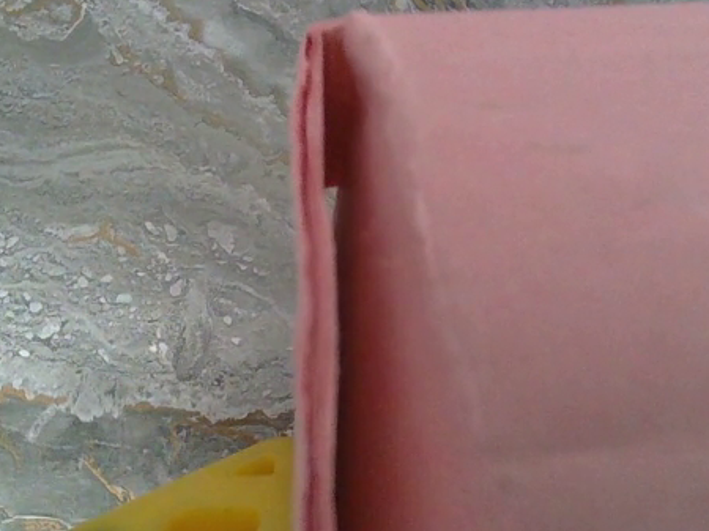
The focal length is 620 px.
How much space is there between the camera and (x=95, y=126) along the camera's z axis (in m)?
0.177

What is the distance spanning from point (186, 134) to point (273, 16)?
0.158 feet

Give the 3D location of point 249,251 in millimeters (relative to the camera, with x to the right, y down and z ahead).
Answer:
(-33, -5, 193)

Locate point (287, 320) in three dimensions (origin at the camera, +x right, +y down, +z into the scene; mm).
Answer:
(-21, 17, 197)

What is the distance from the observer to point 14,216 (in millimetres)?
170

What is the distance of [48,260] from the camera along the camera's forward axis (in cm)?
17.3

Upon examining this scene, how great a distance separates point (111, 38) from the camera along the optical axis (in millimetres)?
178

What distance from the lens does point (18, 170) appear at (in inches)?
6.70

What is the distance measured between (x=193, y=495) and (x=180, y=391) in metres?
0.120

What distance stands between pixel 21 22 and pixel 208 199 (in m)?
0.075

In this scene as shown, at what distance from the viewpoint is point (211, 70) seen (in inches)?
7.42

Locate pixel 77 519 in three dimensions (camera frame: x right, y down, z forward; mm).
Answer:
(-81, 74, 176)

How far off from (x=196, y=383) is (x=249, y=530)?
0.401ft

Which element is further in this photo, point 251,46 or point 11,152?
point 251,46

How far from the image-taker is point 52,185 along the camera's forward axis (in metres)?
0.173

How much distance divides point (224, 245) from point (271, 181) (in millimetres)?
25

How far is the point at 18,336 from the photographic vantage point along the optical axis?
0.170 metres

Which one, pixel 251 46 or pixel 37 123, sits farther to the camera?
pixel 251 46

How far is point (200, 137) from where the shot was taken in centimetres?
18.7

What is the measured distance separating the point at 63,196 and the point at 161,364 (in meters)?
0.058
